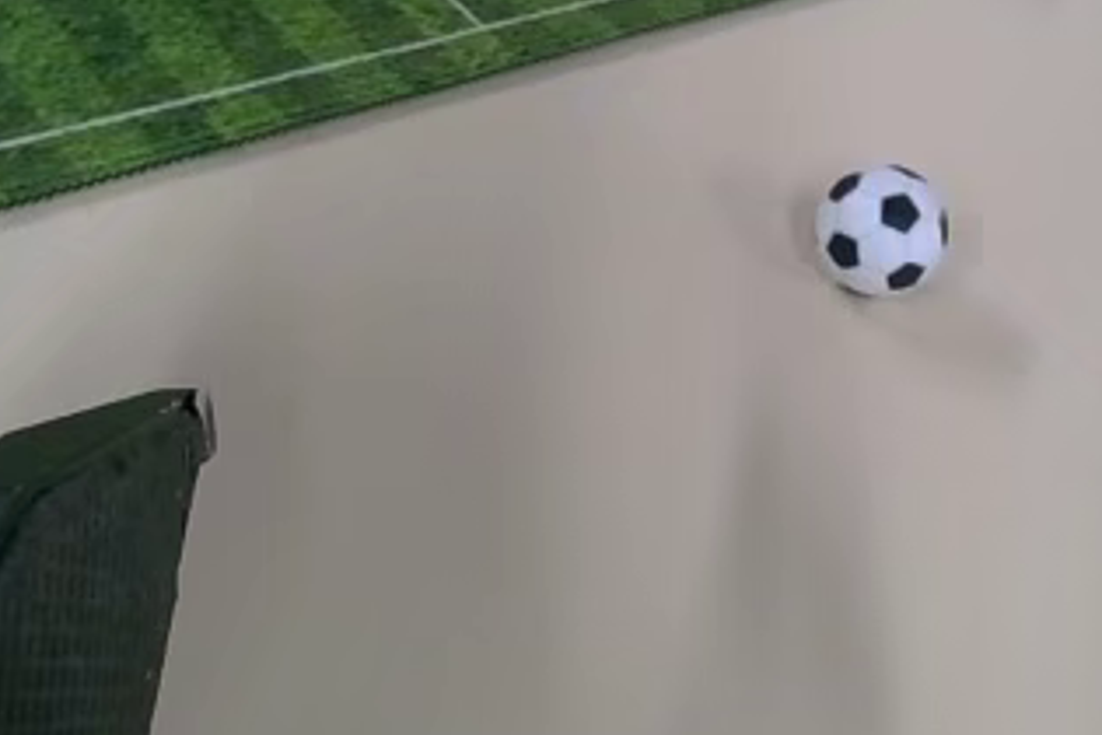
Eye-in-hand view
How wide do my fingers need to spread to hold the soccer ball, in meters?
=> 0.023
